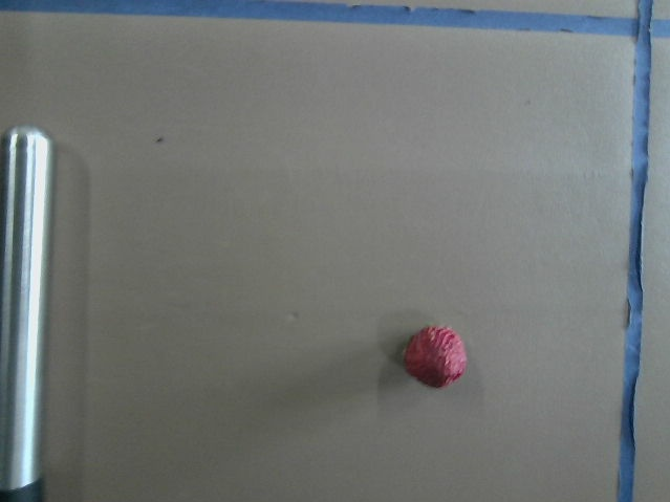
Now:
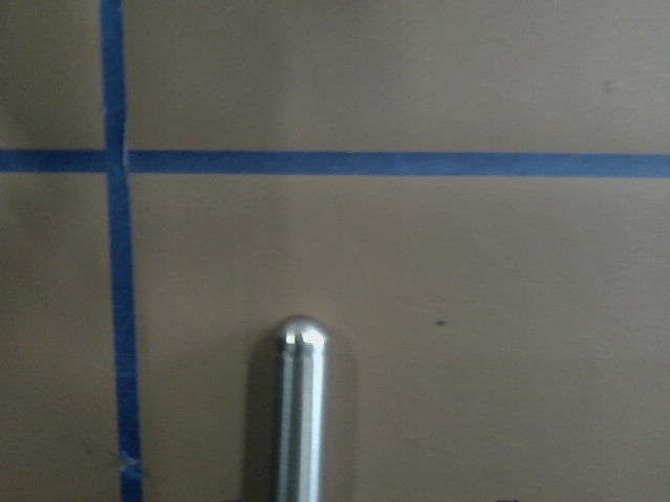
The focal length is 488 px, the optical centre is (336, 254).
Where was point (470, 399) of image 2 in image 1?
[186, 205]
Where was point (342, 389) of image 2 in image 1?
[75, 195]
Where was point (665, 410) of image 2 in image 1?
[347, 217]
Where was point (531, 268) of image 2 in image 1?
[234, 96]
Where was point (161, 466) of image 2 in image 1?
out of view
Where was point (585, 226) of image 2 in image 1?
[277, 63]
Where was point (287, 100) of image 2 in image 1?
out of view
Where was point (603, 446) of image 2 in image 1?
[298, 247]
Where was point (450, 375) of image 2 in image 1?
[169, 184]
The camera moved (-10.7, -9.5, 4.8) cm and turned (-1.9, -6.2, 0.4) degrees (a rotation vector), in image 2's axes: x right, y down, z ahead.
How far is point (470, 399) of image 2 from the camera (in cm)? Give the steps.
Same point in image 1: (186, 205)
Lens distortion: small
With the camera's turn undone = (186, 205) rotated by (1.9, 6.2, -0.4) degrees = (241, 191)
Shift in x = 241 - 470 = -229 px
Pixels from centre = 241 - 336 = -95 px
Depth = (focal length * move right - pixels from centre * move ahead) / shift = (488 * (-10.7) - (-95) * 4.8) / (-229) = (-5221.6 - (-456)) / (-229) = -4765.6 / (-229) = 20.8 cm
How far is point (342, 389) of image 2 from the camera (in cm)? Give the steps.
Same point in image 1: (75, 195)
Lens distortion: small
With the camera's turn undone = (75, 195) rotated by (1.9, 6.2, -0.4) degrees = (138, 183)
Shift in y = 183 - 389 = -206 px
Pixels from centre = 183 - 254 = -71 px
Depth = (focal length * move down - pixels from centre * move ahead) / shift = (488 * (-9.5) - (-71) * 4.8) / (-206) = (-4636 - (-340.8)) / (-206) = -4295.2 / (-206) = 20.9 cm
